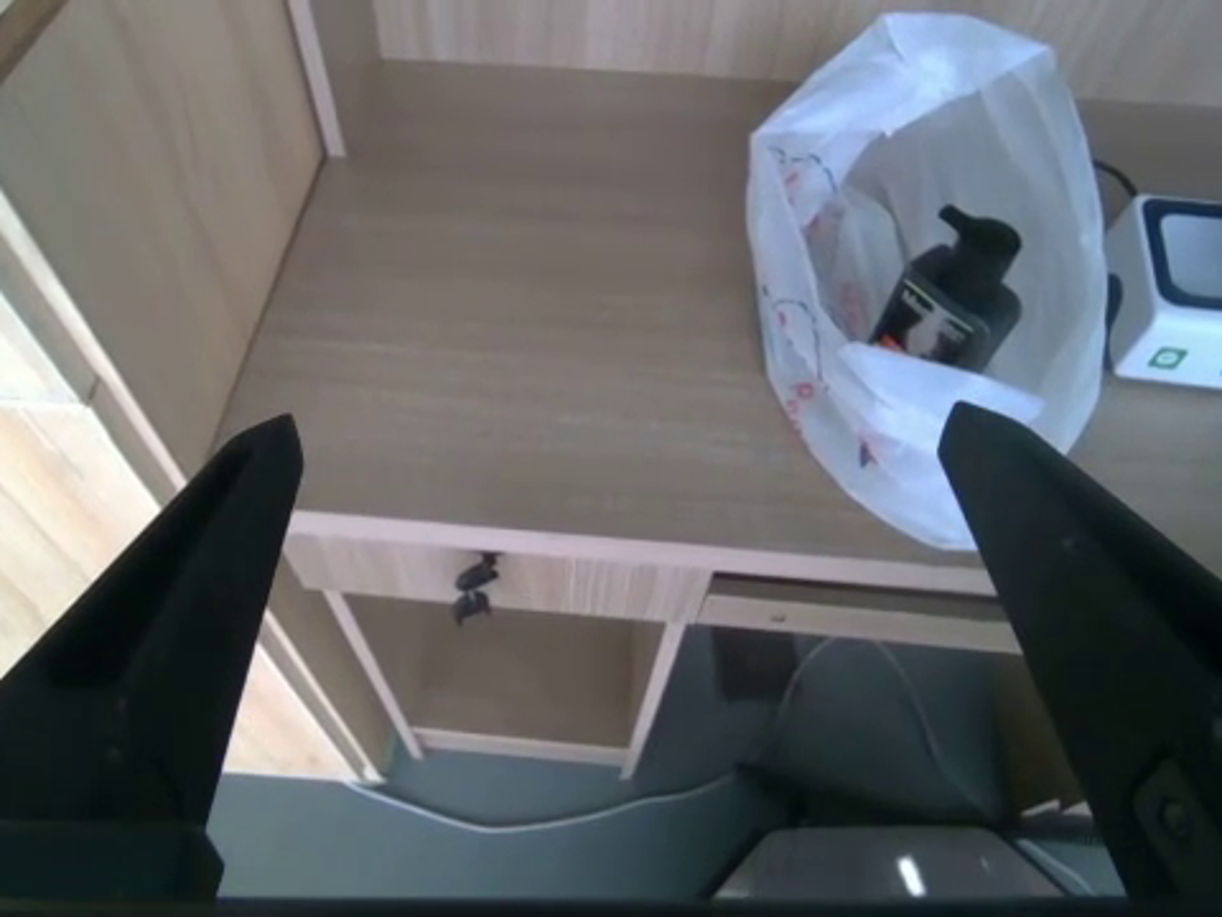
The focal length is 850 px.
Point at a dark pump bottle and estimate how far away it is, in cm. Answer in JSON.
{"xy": [950, 276], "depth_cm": 46.7}
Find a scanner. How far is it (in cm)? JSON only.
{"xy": [1220, 263], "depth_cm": 54.2}
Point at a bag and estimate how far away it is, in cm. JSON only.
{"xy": [843, 419], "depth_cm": 47.9}
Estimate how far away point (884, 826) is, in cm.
107.4
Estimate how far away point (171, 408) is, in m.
0.483
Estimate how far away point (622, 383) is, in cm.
56.3
